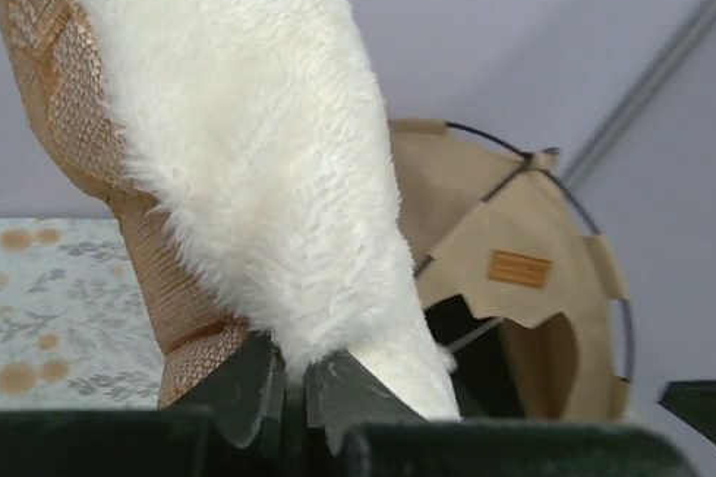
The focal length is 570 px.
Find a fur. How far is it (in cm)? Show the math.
Position in the image: (248, 111)
Endpoints: (141, 185), (383, 105)
Size in the image = sqrt((383 - 141)**2 + (185 - 105)**2) = 255 px
Real size ~ 6.4 cm
Distance from the camera = focal length * real size / size in the image = 570 * 6.4 / 255 = 14.3 cm
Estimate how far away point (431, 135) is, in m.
0.64
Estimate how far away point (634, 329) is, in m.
0.93
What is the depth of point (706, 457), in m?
0.83
